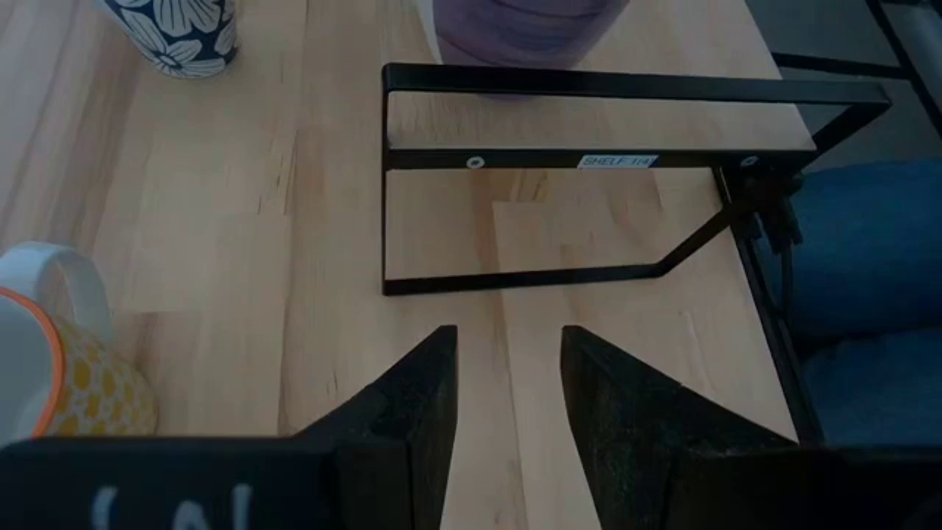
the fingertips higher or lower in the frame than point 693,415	higher
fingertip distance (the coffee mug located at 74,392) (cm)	17.0
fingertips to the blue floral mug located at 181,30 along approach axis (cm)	23.8
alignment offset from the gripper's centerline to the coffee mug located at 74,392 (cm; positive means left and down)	15.7, 4.5
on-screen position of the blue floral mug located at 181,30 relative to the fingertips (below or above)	above
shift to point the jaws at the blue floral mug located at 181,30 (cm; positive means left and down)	19.8, -9.7
